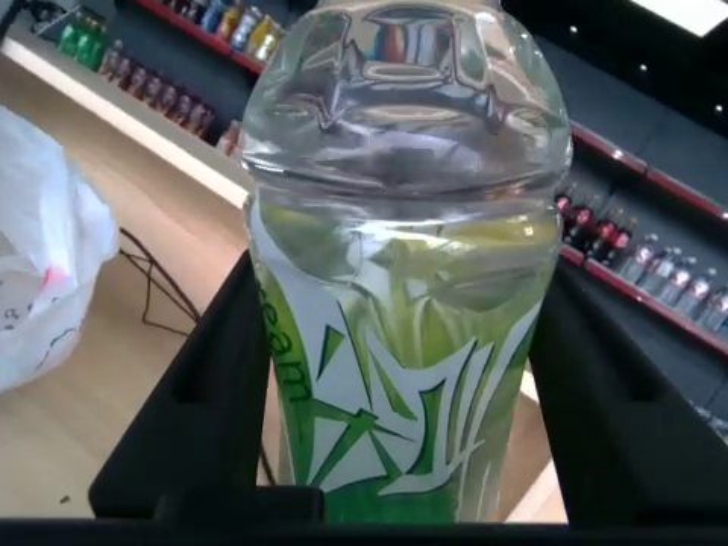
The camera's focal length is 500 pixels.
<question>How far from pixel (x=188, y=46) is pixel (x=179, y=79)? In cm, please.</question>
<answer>About 14cm</answer>
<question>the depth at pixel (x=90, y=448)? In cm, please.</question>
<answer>About 36cm</answer>
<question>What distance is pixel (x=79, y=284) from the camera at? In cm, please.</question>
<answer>About 38cm</answer>
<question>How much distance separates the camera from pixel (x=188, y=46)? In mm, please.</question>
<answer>About 2017mm</answer>
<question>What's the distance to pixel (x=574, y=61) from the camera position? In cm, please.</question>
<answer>About 202cm</answer>
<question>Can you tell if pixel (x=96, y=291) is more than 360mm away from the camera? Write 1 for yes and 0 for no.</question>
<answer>1</answer>
